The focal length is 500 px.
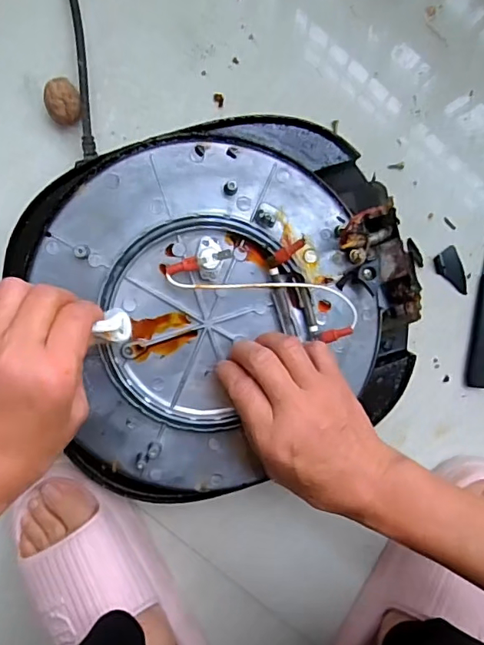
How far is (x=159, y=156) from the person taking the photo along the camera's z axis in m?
0.36

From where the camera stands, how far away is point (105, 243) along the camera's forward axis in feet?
1.18

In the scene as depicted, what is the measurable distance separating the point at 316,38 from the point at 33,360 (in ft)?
1.13

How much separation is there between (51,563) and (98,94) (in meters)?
0.40

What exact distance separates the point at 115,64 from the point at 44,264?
19.4cm

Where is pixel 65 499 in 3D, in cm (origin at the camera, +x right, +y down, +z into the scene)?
(-16.0, 16.1, 45.4)

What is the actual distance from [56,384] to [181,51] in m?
0.31

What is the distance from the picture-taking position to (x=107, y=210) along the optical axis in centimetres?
35.8

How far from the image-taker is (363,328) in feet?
1.27

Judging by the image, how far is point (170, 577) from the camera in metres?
0.49

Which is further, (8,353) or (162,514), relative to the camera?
(162,514)

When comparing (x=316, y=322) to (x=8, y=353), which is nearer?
(x=8, y=353)

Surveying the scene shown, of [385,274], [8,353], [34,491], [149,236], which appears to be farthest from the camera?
[34,491]

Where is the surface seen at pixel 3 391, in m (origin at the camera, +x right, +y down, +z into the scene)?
(-0.121, 0.035, 0.254)

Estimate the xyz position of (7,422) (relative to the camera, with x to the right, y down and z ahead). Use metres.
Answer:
(-0.122, 0.052, 0.261)

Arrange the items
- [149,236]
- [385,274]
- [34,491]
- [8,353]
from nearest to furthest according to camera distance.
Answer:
[8,353] < [149,236] < [385,274] < [34,491]

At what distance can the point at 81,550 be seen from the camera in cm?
42.8

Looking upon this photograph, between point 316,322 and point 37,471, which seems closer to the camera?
point 37,471

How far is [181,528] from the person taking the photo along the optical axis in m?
0.49

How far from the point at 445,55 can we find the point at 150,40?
9.69 inches

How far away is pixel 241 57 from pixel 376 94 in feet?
0.39

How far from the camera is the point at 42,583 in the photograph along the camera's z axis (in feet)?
1.42

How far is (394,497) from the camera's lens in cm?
31.8
